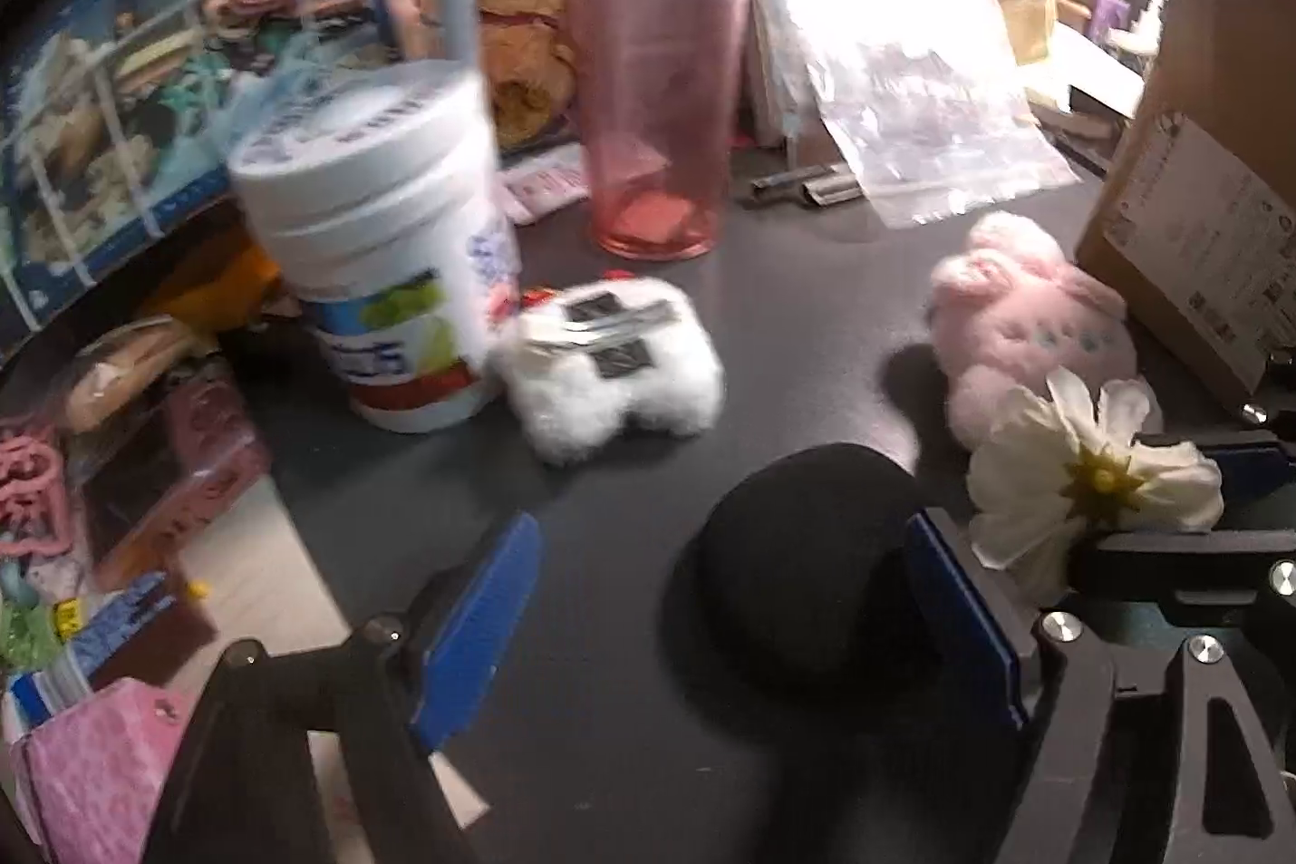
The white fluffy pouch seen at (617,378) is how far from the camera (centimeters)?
Approximately 14.6 cm.
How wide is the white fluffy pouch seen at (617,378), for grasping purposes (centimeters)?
It's about 6.0 cm across.
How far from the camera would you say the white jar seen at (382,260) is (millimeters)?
Its depth is about 110 mm.
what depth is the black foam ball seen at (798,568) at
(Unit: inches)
Somewhere near 4.8 in.
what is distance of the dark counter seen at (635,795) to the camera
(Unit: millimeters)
Maybe 93 mm.
